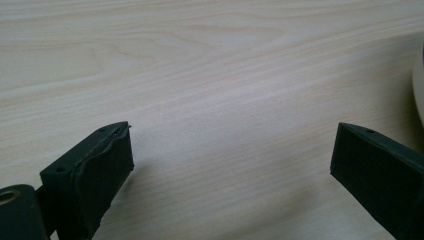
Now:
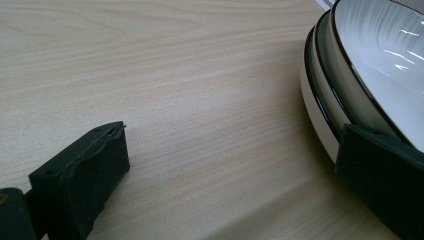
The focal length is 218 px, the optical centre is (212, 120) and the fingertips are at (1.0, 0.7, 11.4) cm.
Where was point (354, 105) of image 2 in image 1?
out of view
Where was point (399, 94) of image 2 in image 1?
out of view
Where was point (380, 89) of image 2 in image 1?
out of view
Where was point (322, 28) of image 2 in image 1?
out of view
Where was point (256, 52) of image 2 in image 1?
[349, 57]
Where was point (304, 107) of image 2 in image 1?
[416, 120]
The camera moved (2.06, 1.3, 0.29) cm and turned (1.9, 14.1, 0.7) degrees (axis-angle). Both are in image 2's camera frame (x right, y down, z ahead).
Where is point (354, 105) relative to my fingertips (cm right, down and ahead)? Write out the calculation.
In image 1: out of view, so can't triangulate
Depth by eye ≈ 8.5 cm
Right of the camera = (x - centre x) × depth / focal length = (354 - 212) × 8.5 / 218 = 5.5 cm
Down from the camera = (y - centre y) × depth / focal length = (105 - 120) × 8.5 / 218 = -0.6 cm
Offset = (right, down, depth) - fingertips = (5.5, -0.6, 8.5) - (1.0, 0.7, 11.4) = (4.5, -1.3, -2.9) cm
Would closing now pinch that exact spot? no
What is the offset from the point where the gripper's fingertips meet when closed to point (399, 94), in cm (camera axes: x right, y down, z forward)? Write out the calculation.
In image 1: out of view, so can't triangulate
Depth by eye ≈ 16.3 cm
Right of the camera ≈ 14.2 cm
Down from the camera ≈ -1.9 cm
Offset = (right, down, depth) - fingertips = (14.2, -1.9, 16.3) - (1.0, 0.7, 11.4) = (13.2, -2.6, 4.9) cm
Would closing now pinch that exact spot? no
